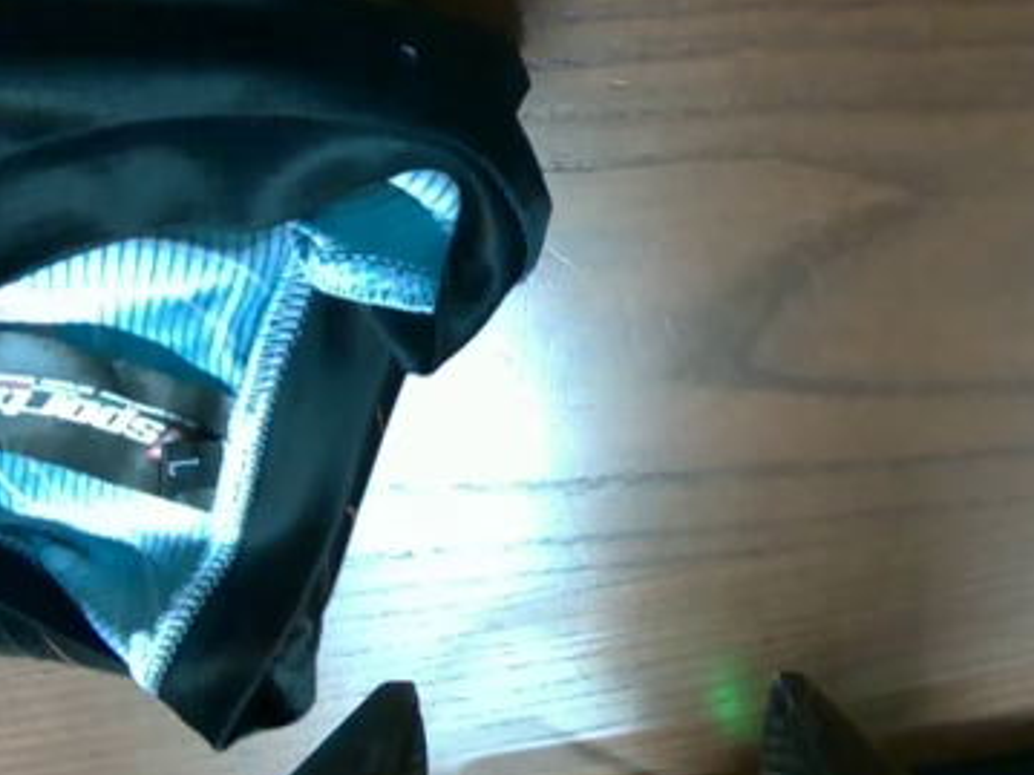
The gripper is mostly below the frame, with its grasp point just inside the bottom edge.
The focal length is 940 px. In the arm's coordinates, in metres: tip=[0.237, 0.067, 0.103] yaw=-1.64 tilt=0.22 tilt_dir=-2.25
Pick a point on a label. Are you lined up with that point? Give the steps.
Label: pixel (10, 390)
Spot straight below the gripper: (491, 286)
Error right in the image: about -0.082 m
Error up in the image: about 0.001 m
Image right, in the arm's axes = (cos(yaw), sin(yaw)) = (cos(-1.64), sin(-1.64)) = (-0.069, -0.998)
Image up, in the arm's axes = (-sin(yaw), cos(yaw)) = (0.998, -0.069)
Move = error right * image right + error up * image up = -0.082 * (-0.069, -0.998) + 0.001 * (0.998, -0.069) = (0.007, 0.082) m
Target = tip + move = (0.237, 0.067) + (0.007, 0.082) = (0.244, 0.149) m
Length of the move = sqrt(0.007^2 + 0.082^2) = 0.082 m
Lined up (within 0.02 m)? 0.082 >= 0.02, so no
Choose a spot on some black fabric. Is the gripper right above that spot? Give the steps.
Black fabric: pixel (4, 82)
Spot straight below the gripper: (491, 286)
Error right in the image: about -0.064 m
Error up in the image: about 0.053 m
Image right, in the arm's axes = (cos(yaw), sin(yaw)) = (cos(-1.64), sin(-1.64)) = (-0.069, -0.998)
Image up, in the arm's axes = (-sin(yaw), cos(yaw)) = (0.998, -0.069)
Move = error right * image right + error up * image up = -0.064 * (-0.069, -0.998) + 0.053 * (0.998, -0.069) = (0.057, 0.060) m
Target = tip + move = (0.237, 0.067) + (0.057, 0.060) = (0.294, 0.127) m
Length of the move = sqrt(0.057^2 + 0.060^2) = 0.083 m
Lined up (within 0.02 m)? 0.083 >= 0.02, so no
